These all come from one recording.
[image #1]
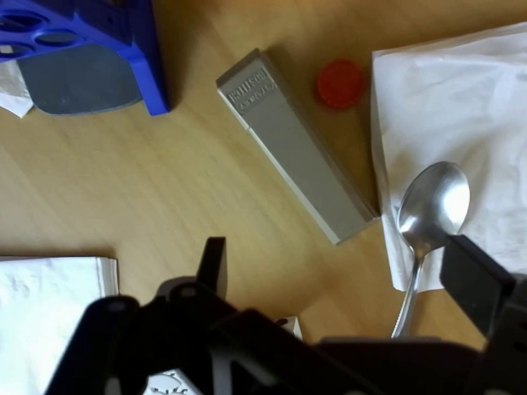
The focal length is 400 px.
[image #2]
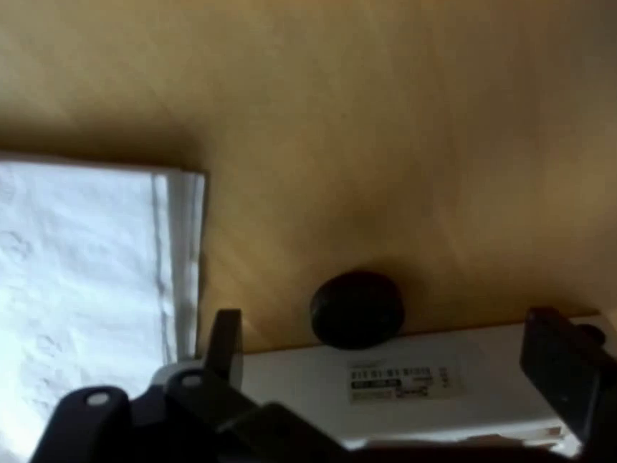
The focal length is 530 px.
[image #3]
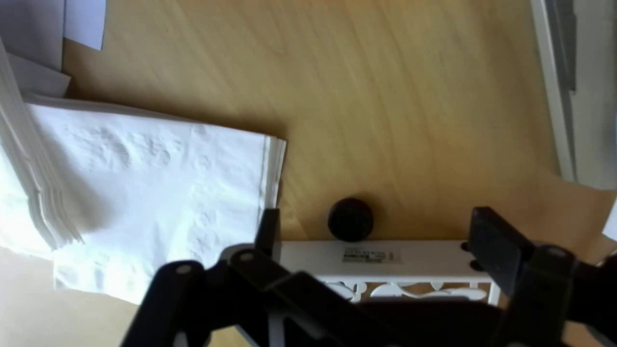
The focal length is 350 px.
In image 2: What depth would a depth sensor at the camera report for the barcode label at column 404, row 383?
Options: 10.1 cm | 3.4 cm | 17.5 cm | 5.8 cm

17.5 cm

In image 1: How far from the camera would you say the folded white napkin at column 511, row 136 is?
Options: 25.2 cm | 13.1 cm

25.2 cm

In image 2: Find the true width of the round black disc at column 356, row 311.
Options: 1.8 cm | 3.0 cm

3.0 cm

